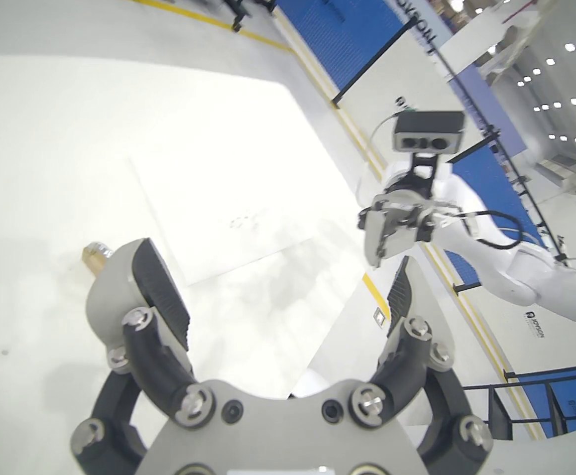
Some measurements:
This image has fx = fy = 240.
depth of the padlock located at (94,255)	23.1 cm
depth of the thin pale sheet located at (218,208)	39.0 cm
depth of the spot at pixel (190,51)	167.4 cm
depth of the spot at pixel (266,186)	49.2 cm
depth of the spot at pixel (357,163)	285.2 cm
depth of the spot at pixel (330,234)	58.5 cm
